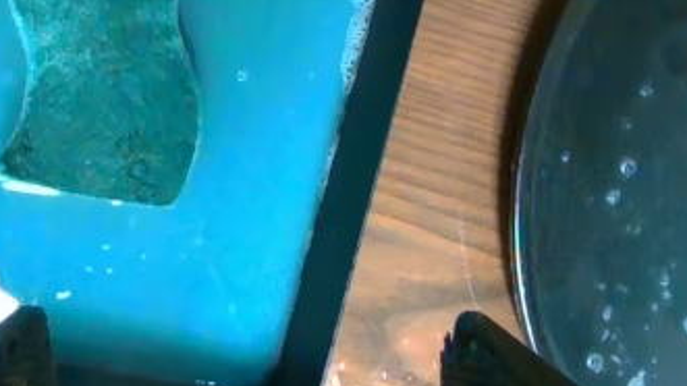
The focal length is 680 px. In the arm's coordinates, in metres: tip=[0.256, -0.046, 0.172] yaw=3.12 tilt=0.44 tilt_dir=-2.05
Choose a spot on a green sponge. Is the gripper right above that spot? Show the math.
Green sponge: at (106, 34)
Where the gripper would land: (161, 174)
Error right in the picture ≈ -0.020 m
Error up in the picture ≈ 0.051 m
Picture right, in the arm's axes = (cos(yaw), sin(yaw)) = (cos(3.12), sin(3.12)) = (-1.000, 0.022)
Picture up, in the arm's axes = (-sin(yaw), cos(yaw)) = (-0.022, -1.000)
Move = error right × picture right + error up × picture up = -0.020 × (-1.000, 0.022) + 0.051 × (-0.022, -1.000) = (0.019, -0.051) m
New position = tip + move = (0.256, -0.046) + (0.019, -0.051) = (0.275, -0.097) m
Distance to move = √(0.019² + (-0.051)²) = 0.054 m
Lined up (within 0.02 m)? 0.054 ≥ 0.02, so no
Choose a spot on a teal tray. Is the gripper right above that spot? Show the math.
Teal tray: at (295, 210)
Where the gripper would land: (161, 174)
Error right in the picture ≈ 0.057 m
Error up in the picture ≈ -0.020 m
Picture right, in the arm's axes = (cos(yaw), sin(yaw)) = (cos(3.12), sin(3.12)) = (-1.000, 0.022)
Picture up, in the arm's axes = (-sin(yaw), cos(yaw)) = (-0.022, -1.000)
Move = error right × picture right + error up × picture up = 0.057 × (-1.000, 0.022) + (-0.020) × (-0.022, -1.000) = (-0.057, 0.021) m
New position = tip + move = (0.256, -0.046) + (-0.057, 0.021) = (0.199, -0.025) m
Distance to move = √((-0.057)² + 0.021²) = 0.061 m
Lined up (within 0.02 m)? 0.061 ≥ 0.02, so no
